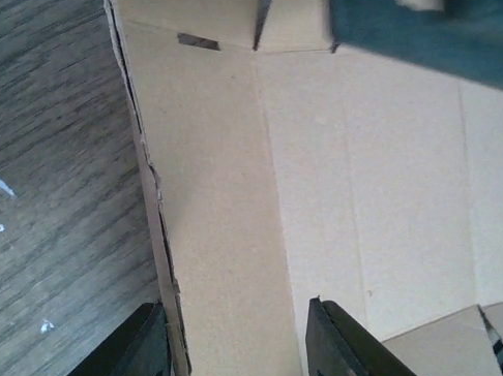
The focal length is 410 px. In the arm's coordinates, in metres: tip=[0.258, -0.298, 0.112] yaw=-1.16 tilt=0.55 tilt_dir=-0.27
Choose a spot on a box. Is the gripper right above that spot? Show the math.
Box: pixel (351, 177)
Spot straight below the gripper: (160, 250)
Gap right in the picture ≈ 0.107 m
Gap up in the picture ≈ 0.033 m
Picture right, in the arm's axes = (cos(yaw), sin(yaw)) = (cos(-1.16), sin(-1.16)) = (0.399, -0.917)
Picture up, in the arm's axes = (-sin(yaw), cos(yaw)) = (0.917, 0.399)
Move = gap right × picture right + gap up × picture up = 0.107 × (0.399, -0.917) + 0.033 × (0.917, 0.399) = (0.073, -0.085) m
Goal = tip + move = (0.258, -0.298) + (0.073, -0.085) = (0.331, -0.383) m
Distance to move = √(0.073² + (-0.085)²) = 0.112 m
Lined up (within 0.02 m)? 0.112 ≥ 0.02, so no
